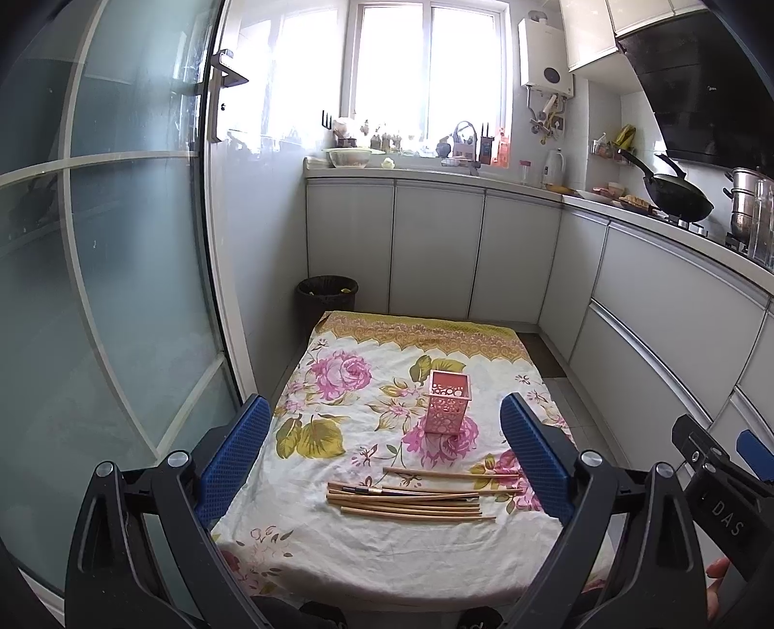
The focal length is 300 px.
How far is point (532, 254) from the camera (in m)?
1.312
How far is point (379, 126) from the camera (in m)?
1.574
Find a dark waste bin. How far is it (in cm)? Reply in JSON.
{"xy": [327, 300], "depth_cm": 112.8}
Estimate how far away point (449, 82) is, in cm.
149.0
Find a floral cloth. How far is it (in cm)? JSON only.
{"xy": [338, 546], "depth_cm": 32.2}
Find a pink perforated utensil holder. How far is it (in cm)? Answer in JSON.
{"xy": [448, 400], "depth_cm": 50.3}
